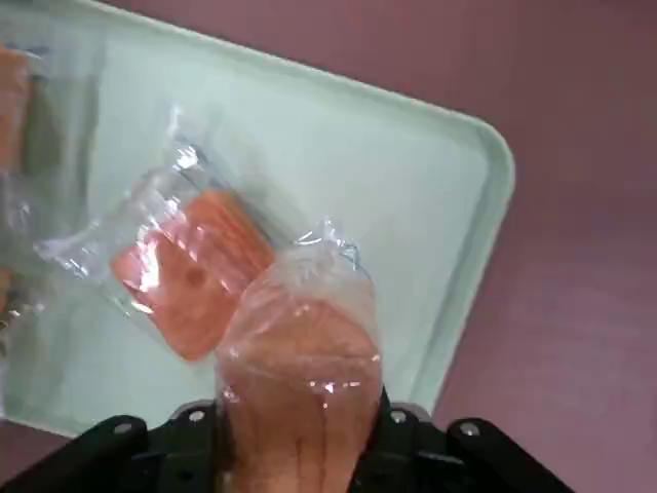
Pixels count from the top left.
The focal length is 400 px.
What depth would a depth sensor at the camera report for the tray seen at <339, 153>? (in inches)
9 inches
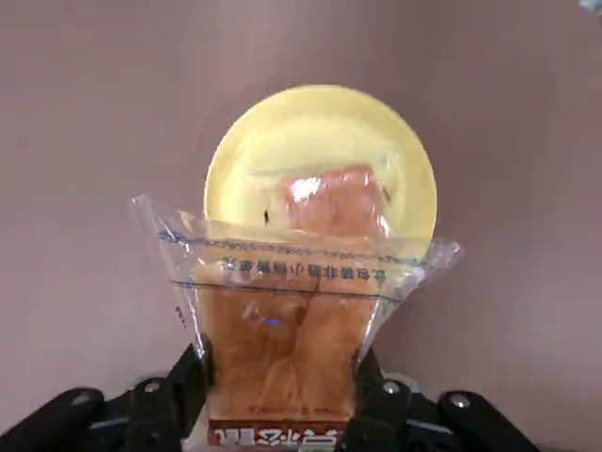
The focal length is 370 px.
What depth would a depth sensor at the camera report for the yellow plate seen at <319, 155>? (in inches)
12 inches
